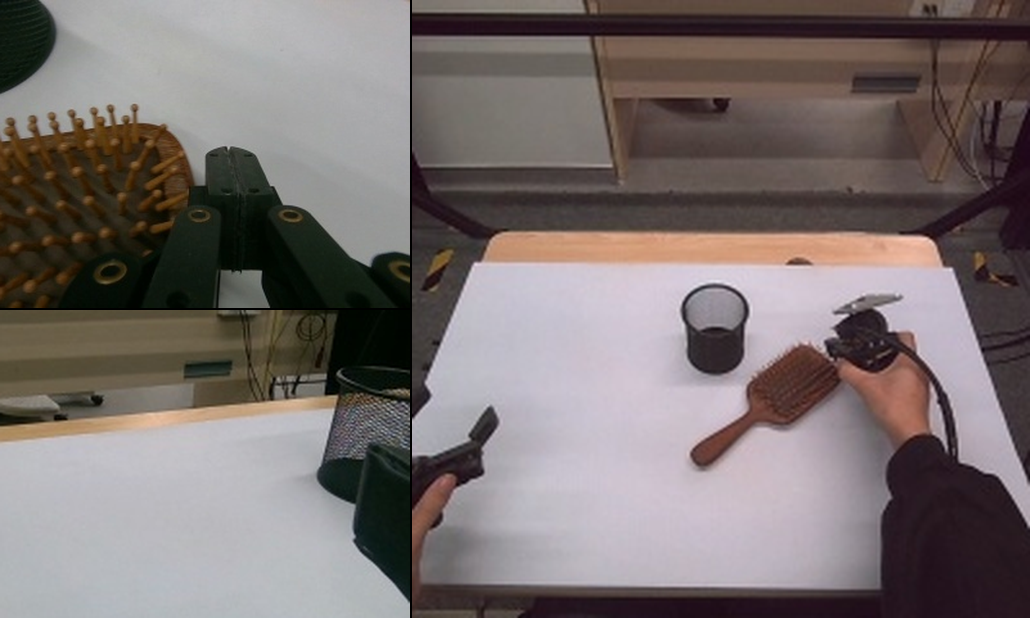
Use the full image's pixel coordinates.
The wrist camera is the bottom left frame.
Is the wooden desk located at 130,332 farther from the camera than point 55,556, or is it the other way around? wooden desk located at 130,332
Camera-to-point 112,607 range? I need it in mm. 241
Length of the straight line joining point 33,371 and point 55,556? I need it in mm. 1254
Assess if point 165,603 is at a larger distance from the camera than point 33,371. Write 1 for yes and 0 for no. 0
